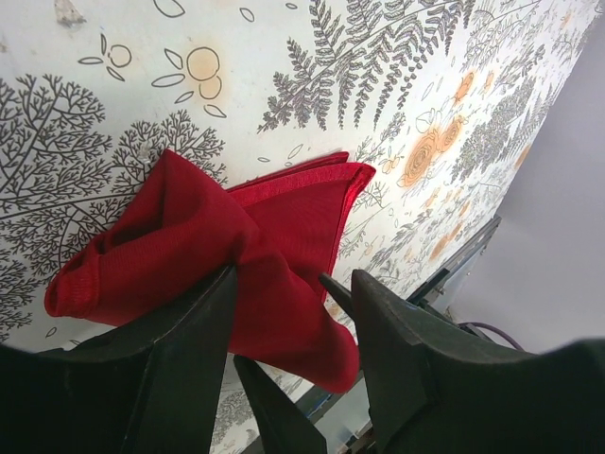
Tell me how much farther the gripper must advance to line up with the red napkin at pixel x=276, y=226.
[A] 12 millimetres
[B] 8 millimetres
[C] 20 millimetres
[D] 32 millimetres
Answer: [D] 32 millimetres
